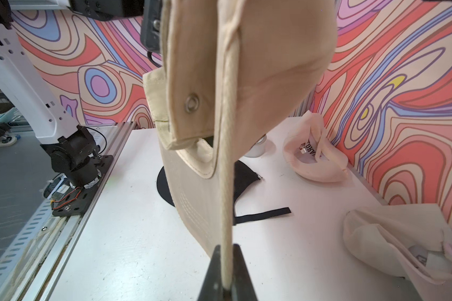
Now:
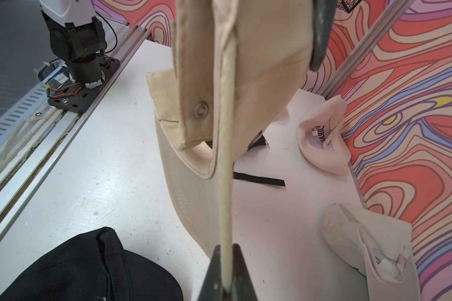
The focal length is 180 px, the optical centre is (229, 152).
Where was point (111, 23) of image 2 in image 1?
[101, 129]
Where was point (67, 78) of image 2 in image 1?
[68, 187]
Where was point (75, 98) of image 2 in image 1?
[76, 202]
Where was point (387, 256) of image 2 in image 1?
[431, 249]
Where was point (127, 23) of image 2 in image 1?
[116, 123]
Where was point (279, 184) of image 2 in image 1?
[285, 212]
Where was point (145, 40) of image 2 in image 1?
[132, 130]
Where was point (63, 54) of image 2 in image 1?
[64, 168]
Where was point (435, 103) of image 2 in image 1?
[392, 85]
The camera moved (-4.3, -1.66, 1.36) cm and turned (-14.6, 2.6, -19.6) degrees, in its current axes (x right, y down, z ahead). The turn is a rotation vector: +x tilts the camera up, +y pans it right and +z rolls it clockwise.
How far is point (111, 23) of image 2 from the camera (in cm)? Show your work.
In image 1: (101, 129)
Lens distortion: small, but non-square pixels can throw off triangulation
Estimated depth ≈ 59.3 cm
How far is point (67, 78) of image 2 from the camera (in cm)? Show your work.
In image 1: (68, 187)
Lens distortion: small, but non-square pixels can throw off triangulation
Estimated depth ≈ 42.2 cm
